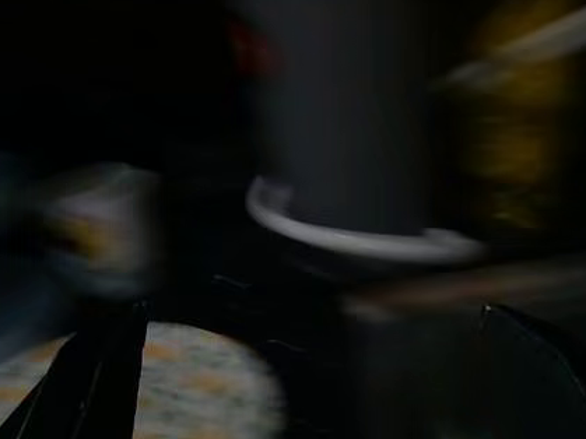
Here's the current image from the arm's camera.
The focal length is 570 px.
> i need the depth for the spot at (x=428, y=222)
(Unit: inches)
14.9 inches
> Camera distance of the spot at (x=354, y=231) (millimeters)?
373 millimeters
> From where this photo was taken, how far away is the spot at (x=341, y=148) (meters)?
0.357 meters
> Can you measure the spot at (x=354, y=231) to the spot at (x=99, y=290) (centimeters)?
19.9 centimeters
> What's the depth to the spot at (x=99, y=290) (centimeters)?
42.1 centimeters
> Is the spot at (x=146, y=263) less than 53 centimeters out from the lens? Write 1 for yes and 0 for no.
1
